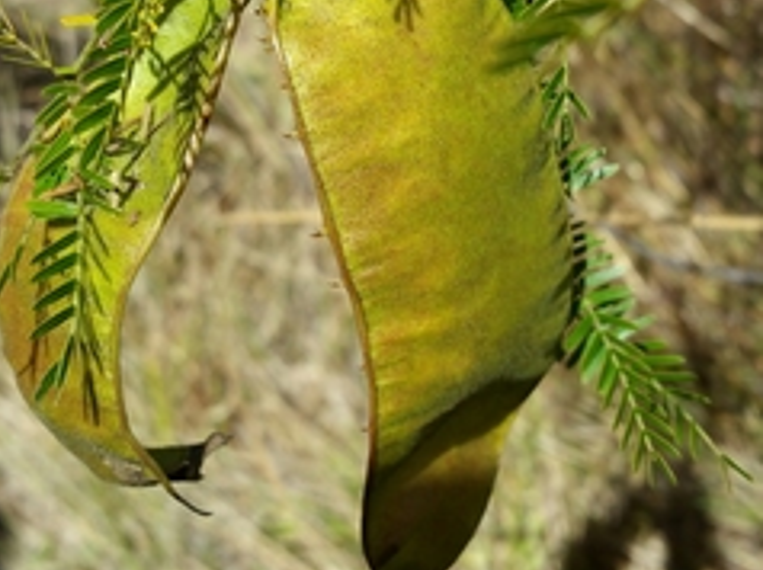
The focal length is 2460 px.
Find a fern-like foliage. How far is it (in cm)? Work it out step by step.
Location: (636, 369)
Endpoints: (585, 238), (678, 459)
Size in the image = sqrt((678 - 585)^2 + (459 - 238)^2) = 240 px
True size: about 3.4 cm
Distance from the camera = focal length * true size / size in the image = 2460 * 3.4 / 240 = 34.9 cm
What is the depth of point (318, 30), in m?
0.31
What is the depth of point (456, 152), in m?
0.32
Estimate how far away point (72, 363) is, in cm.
32.1
